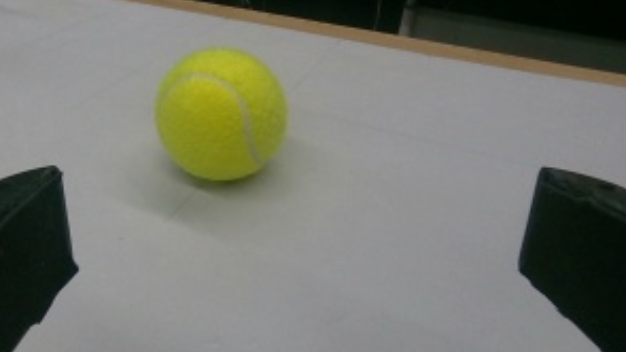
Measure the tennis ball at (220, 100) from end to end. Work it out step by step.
Physical size ≈ 6.2 cm
Edge pixels: (220, 47), (220, 179)
Size in the image = 179 − 47 = 132 px
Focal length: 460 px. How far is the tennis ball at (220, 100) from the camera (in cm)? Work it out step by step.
Depth = focal length × physical size ÷ size in the image = 460 × 6.2 ÷ 132 = 21.6 cm
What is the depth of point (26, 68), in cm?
35.5
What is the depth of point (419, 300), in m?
0.186
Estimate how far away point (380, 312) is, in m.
0.181
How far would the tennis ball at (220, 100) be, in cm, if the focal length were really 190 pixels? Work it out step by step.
Depth = focal length × physical size ÷ size in the image = 190 × 6.2 ÷ 132 = 8.9 cm
